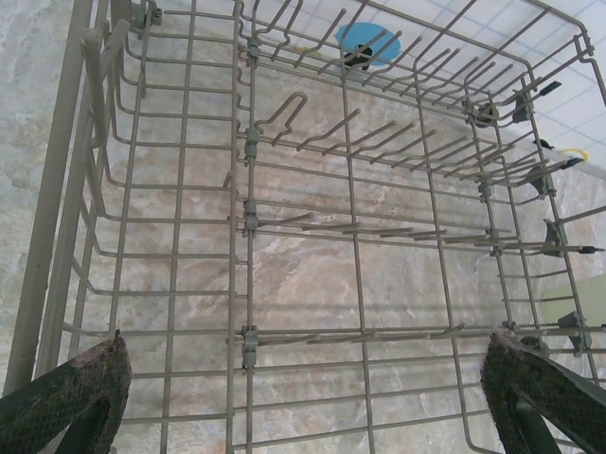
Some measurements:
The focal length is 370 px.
- Could you estimate how far the surface at (94, 366) is from the camera? I need it in centimeters. A rough figure will do. Return JSON.
- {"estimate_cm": 8}
- Which of these is closer to the viewer: the surface at (478, 85) or the surface at (413, 387)? Return JSON.
- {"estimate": "surface at (413, 387)"}
- Say which is more distant from the camera: the surface at (86, 304) or the surface at (32, 328). Return JSON.
- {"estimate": "surface at (86, 304)"}
- In this picture, how far from the camera is the surface at (33, 271)? I need it in centimeters. A rough figure will do. Return JSON.
- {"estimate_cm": 9}
- Estimate the camera's range to the surface at (122, 248). I need it in centimeters. A rough figure will do. Return JSON.
- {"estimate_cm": 28}
- how far away is the surface at (32, 328) from the surface at (413, 387)
I need it in centimeters. A rough figure will do. Return JSON.
- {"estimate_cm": 38}
